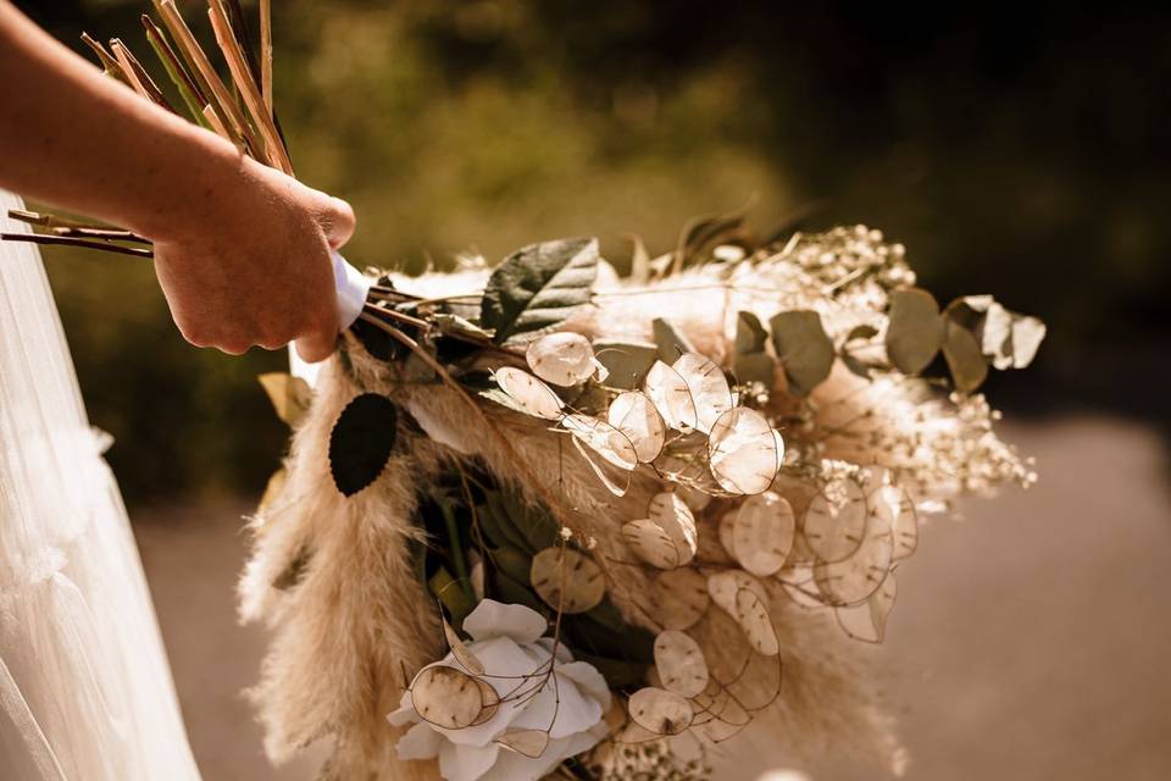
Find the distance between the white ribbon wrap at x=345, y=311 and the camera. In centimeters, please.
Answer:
79.6 centimeters
